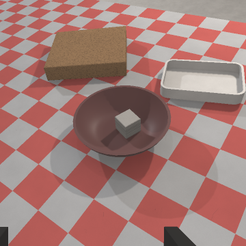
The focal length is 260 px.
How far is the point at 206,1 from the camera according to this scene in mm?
1943

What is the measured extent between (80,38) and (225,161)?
288 millimetres

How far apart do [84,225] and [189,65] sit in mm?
259

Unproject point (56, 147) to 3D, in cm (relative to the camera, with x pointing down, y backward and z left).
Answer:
(2.9, -30.2, 7.8)

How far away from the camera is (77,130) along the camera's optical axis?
28.0cm

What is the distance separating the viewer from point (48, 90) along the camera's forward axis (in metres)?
0.376

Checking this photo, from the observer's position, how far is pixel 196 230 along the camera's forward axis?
232mm

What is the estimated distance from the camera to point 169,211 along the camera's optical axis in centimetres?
24.4

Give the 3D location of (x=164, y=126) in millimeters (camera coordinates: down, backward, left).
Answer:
(3, -285, -44)

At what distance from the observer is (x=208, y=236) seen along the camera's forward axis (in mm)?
228

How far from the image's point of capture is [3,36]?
506mm

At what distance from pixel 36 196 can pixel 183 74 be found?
25.2cm

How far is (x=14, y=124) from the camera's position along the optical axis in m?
0.332

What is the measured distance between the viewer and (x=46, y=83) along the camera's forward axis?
38.9 cm

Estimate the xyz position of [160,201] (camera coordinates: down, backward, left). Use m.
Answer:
(0.073, -0.251, -0.034)
